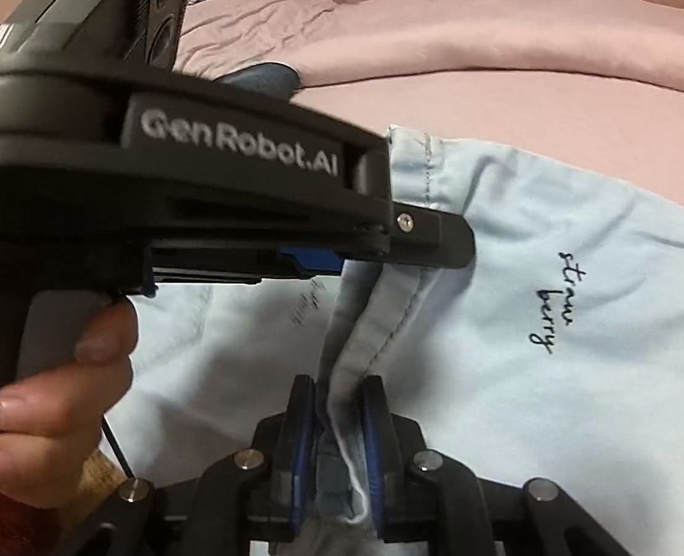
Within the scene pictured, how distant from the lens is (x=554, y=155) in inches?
11.44

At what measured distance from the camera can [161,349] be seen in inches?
8.40

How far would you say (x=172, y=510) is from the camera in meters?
0.062

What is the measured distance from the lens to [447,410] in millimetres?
122

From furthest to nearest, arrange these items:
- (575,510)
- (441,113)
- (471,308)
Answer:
(441,113) > (471,308) > (575,510)

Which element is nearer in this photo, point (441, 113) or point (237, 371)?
point (237, 371)

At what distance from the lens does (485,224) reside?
14.0 cm

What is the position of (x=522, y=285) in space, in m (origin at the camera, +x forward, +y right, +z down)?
(0.131, 0.067, 0.003)

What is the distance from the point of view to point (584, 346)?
0.119 metres

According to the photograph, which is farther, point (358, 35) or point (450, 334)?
point (358, 35)

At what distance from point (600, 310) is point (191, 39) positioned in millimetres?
1151

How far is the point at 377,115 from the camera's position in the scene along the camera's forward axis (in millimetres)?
471

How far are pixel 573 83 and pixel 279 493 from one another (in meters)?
0.587

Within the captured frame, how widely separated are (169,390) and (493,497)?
0.580ft

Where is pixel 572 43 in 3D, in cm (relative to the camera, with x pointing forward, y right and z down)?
(42.5, 35.8, -37.0)

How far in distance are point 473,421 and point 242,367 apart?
0.377 ft

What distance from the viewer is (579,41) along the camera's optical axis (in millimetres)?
418

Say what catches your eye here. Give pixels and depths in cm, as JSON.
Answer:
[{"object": "pink bed", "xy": [615, 117], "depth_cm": 32.0}]
